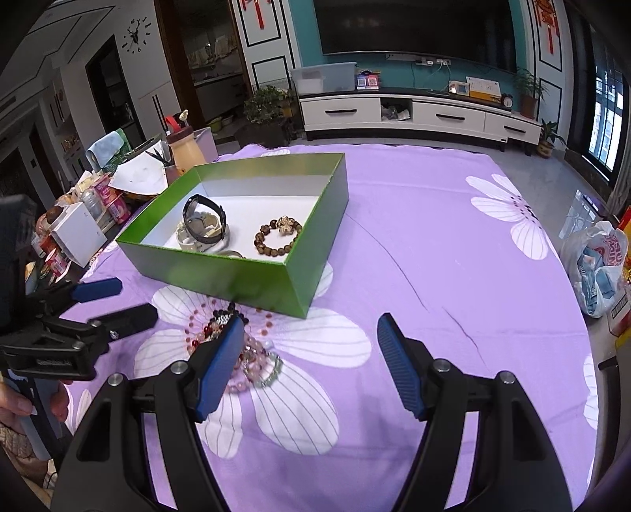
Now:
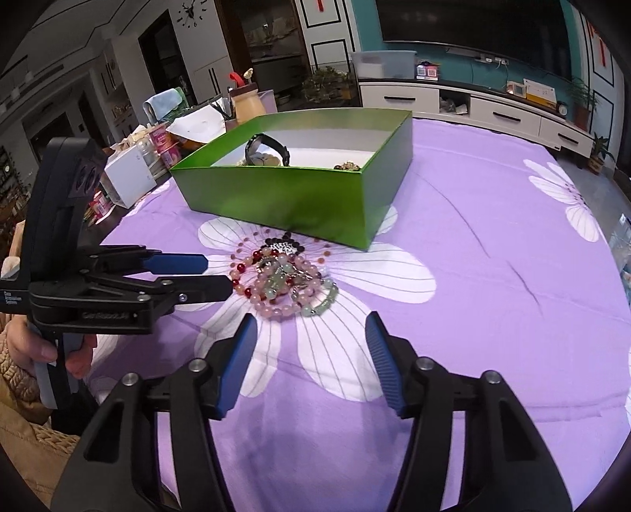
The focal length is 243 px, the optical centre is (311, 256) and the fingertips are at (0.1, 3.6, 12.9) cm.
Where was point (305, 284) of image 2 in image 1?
[253, 358]
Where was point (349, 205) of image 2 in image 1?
[283, 278]
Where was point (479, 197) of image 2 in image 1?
[417, 237]
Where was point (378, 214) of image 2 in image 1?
[314, 277]
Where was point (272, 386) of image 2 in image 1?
[242, 449]
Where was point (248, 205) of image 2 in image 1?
[193, 274]
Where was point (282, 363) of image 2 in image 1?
[246, 430]
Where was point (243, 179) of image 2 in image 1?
[182, 254]
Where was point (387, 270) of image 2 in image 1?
[325, 337]
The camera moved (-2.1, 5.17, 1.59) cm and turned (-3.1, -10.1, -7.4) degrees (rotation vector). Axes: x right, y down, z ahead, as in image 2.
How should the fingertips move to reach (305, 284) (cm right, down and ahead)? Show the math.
Match in image 1: (253, 358)
Lens distortion: too large to triangulate
Depth by eye ≈ 18.5 cm
Right of the camera = (x - centre x) * depth / focal length = (305 - 311) * 18.5 / 243 = -0.5 cm
Down from the camera = (y - centre y) * depth / focal length = (284 - 256) * 18.5 / 243 = 2.1 cm
Offset = (right, down, depth) - fingertips = (-0.5, 2.1, 18.5) - (0.1, 3.6, 12.9) = (-0.6, -1.5, 5.6) cm
Between the fingers? no
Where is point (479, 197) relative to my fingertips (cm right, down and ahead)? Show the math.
Match in image 1: (417, 237)
Lens distortion: too large to triangulate
Depth by eye ≈ 22.8 cm
Right of the camera ≈ 19.6 cm
Down from the camera ≈ -6.9 cm
Offset = (right, down, depth) - fingertips = (19.6, -6.9, 22.8) - (0.1, 3.6, 12.9) = (19.5, -10.5, 9.9) cm
Between the fingers? no
